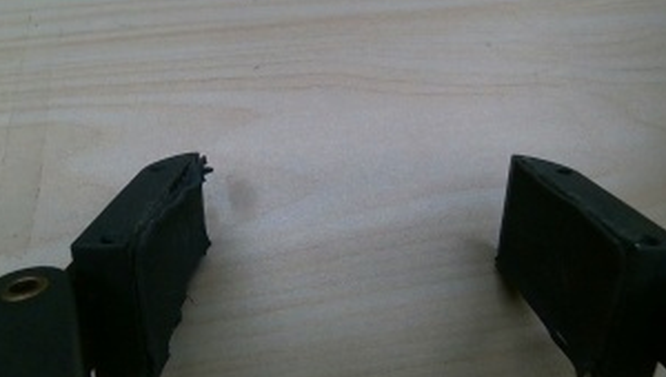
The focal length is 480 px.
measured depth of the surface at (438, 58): 13.6 centimetres
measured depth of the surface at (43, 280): 6.6 centimetres
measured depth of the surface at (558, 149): 12.3 centimetres
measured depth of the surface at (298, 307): 10.3 centimetres
